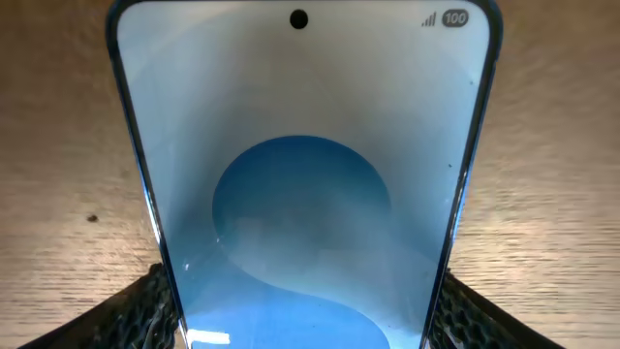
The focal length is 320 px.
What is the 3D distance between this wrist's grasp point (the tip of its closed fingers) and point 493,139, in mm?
75

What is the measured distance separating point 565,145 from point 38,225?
0.612 ft

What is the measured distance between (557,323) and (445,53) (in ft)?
0.447

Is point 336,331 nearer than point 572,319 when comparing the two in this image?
Yes

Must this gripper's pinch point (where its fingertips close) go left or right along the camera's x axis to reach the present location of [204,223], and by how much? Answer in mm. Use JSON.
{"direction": "left", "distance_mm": 26}

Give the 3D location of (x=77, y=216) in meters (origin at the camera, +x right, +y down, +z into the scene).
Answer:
(-0.085, 0.015, 0.114)

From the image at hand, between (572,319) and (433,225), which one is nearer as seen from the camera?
(433,225)

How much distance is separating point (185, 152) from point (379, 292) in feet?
0.208

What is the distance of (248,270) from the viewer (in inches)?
3.38

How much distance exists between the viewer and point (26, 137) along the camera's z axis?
102 millimetres

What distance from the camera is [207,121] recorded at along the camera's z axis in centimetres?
7.0

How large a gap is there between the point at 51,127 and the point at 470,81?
0.400 feet

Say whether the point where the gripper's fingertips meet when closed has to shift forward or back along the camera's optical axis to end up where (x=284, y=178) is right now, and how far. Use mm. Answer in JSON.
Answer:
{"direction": "back", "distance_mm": 20}

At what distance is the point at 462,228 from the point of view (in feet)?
0.373

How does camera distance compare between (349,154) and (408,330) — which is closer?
(349,154)

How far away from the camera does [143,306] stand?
0.235 feet

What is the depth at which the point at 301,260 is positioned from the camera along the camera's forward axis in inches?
3.32

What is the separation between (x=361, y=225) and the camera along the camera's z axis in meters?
0.080

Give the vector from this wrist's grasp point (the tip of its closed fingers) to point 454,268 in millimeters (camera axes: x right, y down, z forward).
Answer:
(57, 2, 26)

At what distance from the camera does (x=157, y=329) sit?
0.261 ft

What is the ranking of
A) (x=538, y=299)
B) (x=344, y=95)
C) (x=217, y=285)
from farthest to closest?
(x=538, y=299) > (x=217, y=285) > (x=344, y=95)

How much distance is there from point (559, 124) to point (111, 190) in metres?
0.150

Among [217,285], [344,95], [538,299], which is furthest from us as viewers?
[538,299]

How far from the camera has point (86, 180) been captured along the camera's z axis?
10.8cm

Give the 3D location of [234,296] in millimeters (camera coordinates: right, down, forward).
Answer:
(-22, 34, 89)

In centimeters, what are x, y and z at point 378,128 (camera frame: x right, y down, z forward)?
(1.5, -1.0, 7.0)

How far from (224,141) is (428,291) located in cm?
6.8
